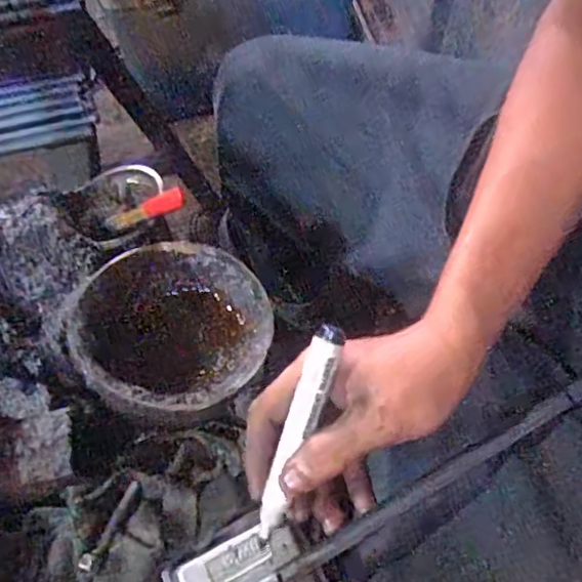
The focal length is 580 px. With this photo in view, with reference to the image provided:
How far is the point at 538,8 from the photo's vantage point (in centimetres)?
81.2

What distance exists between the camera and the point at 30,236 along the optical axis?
38.6 centimetres

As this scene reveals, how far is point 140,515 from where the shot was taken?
1.139 feet

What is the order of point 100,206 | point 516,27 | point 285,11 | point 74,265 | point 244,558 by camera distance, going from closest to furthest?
point 244,558 → point 74,265 → point 100,206 → point 516,27 → point 285,11

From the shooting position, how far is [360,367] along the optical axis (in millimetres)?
314

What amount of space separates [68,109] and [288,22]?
0.747m

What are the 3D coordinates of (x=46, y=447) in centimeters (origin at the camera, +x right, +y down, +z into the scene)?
(-14.1, 9.0, 33.6)

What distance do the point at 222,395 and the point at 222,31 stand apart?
931 mm

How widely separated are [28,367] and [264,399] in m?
0.149

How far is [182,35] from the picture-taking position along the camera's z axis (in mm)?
1080

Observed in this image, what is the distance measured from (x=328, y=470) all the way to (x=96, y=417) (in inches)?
6.31

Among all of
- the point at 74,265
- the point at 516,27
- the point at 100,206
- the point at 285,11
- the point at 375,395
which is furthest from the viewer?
the point at 285,11

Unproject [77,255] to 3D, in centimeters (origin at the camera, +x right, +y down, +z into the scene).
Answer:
(-14.4, -2.4, 39.2)

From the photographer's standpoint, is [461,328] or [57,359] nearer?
[461,328]

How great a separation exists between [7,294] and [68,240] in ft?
0.172

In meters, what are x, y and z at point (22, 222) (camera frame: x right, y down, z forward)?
(-0.180, -0.045, 0.388)

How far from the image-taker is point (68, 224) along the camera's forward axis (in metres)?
0.401

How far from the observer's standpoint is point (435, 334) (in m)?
0.326

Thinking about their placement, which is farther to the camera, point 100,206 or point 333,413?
point 100,206

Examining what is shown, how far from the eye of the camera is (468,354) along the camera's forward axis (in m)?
0.323

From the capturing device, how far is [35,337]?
364 millimetres

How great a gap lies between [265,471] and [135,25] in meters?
0.968

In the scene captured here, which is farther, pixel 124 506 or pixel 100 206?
pixel 100 206
